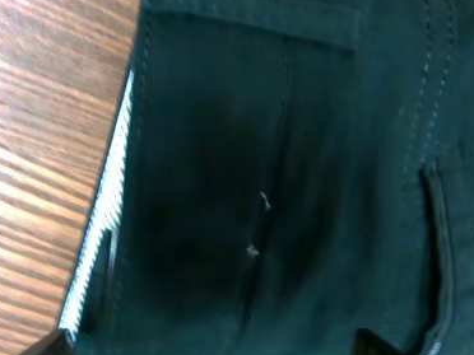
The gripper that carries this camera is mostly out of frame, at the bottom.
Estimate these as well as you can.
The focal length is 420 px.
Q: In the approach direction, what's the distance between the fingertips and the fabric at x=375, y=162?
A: The fabric at x=375, y=162: 8.6 centimeters.
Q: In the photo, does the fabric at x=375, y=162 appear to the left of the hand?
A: No
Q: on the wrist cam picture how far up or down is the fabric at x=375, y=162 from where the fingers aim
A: Target offset 1.4 centimeters up.
